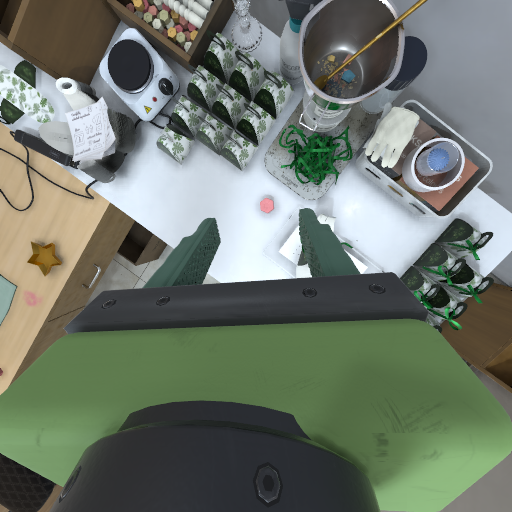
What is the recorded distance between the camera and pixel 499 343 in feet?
3.120

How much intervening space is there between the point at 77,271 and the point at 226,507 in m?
0.959

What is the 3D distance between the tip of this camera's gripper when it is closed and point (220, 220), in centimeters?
37.8

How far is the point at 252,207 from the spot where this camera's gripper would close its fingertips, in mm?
361

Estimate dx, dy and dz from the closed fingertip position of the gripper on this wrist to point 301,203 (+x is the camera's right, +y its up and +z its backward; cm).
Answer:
(11.0, 10.3, -33.6)

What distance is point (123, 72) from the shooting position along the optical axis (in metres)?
0.447

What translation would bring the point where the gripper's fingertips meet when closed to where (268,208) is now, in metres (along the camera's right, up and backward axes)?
(0.029, 0.090, -0.329)

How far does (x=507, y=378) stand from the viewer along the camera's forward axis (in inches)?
37.02

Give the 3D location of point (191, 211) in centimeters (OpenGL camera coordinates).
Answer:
(-16.7, 11.6, -54.8)

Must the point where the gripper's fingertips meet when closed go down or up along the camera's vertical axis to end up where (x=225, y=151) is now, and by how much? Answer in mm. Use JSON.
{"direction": "up", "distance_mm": 214}

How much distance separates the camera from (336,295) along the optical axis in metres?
0.066

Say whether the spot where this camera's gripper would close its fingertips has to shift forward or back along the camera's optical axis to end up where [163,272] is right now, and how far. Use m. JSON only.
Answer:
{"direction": "back", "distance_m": 0.073}

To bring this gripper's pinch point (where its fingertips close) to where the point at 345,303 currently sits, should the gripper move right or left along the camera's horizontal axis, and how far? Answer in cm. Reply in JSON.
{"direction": "right", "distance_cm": 2.5}

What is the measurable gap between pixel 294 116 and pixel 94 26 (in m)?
0.477

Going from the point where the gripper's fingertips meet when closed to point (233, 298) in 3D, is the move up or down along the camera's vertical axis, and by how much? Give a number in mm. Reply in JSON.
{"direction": "down", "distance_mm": 40}

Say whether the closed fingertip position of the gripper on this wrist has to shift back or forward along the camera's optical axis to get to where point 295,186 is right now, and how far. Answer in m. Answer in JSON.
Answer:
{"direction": "forward", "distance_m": 0.323}

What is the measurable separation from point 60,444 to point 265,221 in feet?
1.676

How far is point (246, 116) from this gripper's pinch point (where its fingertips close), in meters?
0.379

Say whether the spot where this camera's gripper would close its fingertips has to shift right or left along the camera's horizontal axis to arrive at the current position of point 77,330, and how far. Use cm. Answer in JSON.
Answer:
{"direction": "left", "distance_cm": 6.0}

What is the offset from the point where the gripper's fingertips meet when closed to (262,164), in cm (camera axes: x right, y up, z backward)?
(1.4, 19.7, -33.0)
